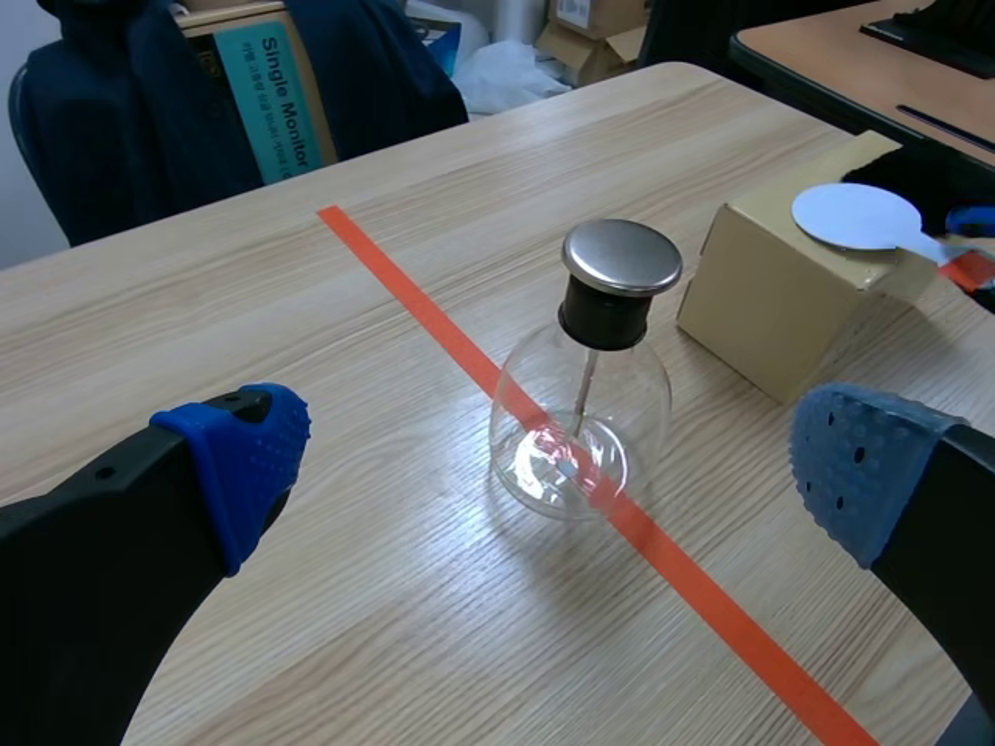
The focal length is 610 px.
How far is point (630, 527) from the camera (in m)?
0.338
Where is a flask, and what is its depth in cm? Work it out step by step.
Location: (582, 397)
Opposite edges: (507, 358), (668, 378)
Apparent size = sqrt((668 - 507)^2 + (378 - 358)^2) = 162 px
Real size ≈ 8.0 cm
Depth = focal length * real size / apparent size = 610 * 8.0 / 162 = 30.1 cm
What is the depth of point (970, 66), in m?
0.741
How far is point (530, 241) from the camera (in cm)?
49.7
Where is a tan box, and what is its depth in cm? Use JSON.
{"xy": [588, 22], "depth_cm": 203.6}
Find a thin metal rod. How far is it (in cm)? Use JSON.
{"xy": [593, 353], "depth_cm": 27.2}
